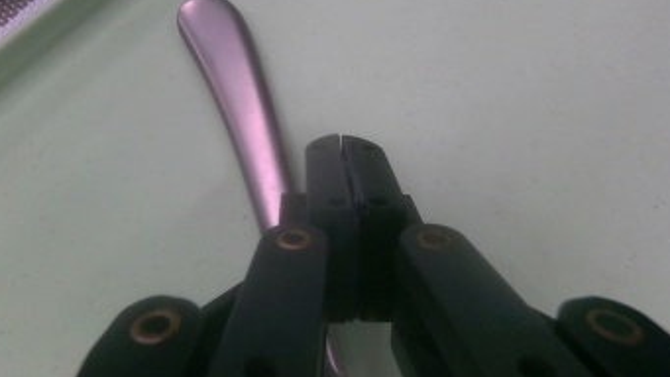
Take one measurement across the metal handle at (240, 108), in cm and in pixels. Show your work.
Actual span: about 1.4 cm
Edge pixels: (223, 116), (270, 97)
Span in the image = sqrt((270 - 223)^2 + (116 - 97)^2) = 51 px
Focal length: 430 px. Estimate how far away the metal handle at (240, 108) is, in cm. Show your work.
Depth = focal length * actual span / span in the image = 430 * 1.4 / 51 = 11.8 cm
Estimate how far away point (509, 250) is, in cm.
11.2
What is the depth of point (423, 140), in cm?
12.0
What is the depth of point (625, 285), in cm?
11.0
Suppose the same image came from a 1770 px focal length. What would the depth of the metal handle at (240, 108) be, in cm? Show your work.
Depth = focal length * actual span / span in the image = 1770 * 1.4 / 51 = 48.6 cm
